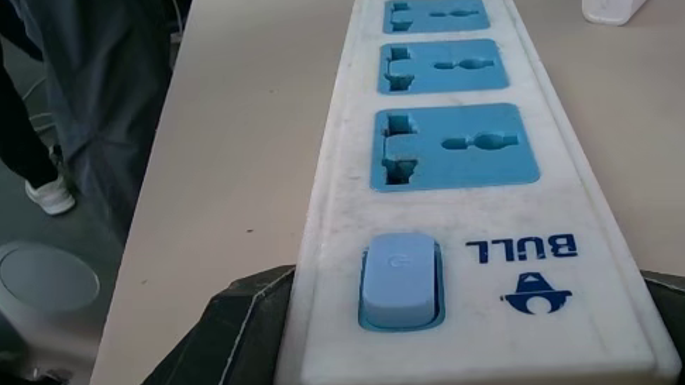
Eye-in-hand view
Q1. If someone assumed the pale blue switch at (399, 295) was exactly as large as the power strip at (474, 330), would they underestimate or overestimate the size of the pale blue switch at (399, 295)?
A1. overestimate

Q2. If a label said the pale blue switch at (399, 295) is longer than the power strip at (474, 330), would the label be inaccurate?
A2. yes

